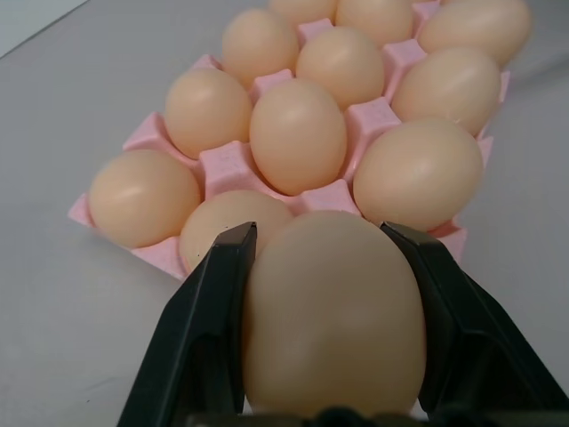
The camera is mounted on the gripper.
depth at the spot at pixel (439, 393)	66 millimetres.
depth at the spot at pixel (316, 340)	64 millimetres.
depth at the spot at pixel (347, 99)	143 millimetres.
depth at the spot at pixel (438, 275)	70 millimetres.
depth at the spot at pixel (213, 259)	76 millimetres.
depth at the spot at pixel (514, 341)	61 millimetres.
